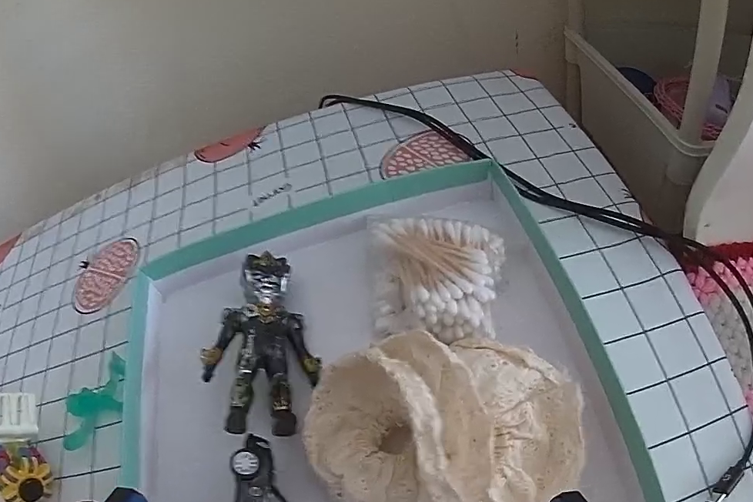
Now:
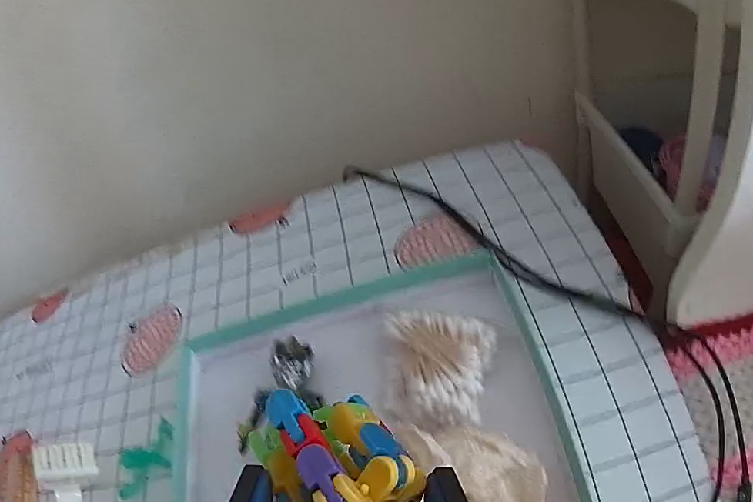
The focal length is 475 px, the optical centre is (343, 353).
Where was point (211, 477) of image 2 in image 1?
[168, 417]
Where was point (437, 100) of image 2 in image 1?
[421, 30]
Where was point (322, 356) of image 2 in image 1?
[301, 273]
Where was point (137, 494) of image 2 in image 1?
[85, 444]
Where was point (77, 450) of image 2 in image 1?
[17, 402]
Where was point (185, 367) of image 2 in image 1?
[141, 298]
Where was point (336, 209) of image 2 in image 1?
[312, 130]
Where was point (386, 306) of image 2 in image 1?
[373, 216]
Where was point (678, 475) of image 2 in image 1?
[714, 402]
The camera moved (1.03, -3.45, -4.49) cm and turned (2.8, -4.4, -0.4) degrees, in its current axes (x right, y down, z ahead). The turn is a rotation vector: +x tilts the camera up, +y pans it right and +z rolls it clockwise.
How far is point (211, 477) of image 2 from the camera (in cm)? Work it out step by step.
Same point in image 1: (168, 417)
Lens distortion: too large to triangulate
Depth by eye ~ 29.9 cm
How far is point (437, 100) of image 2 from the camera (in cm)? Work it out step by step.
Same point in image 1: (421, 30)
Lens distortion: too large to triangulate
Depth by eye ~ 42.9 cm
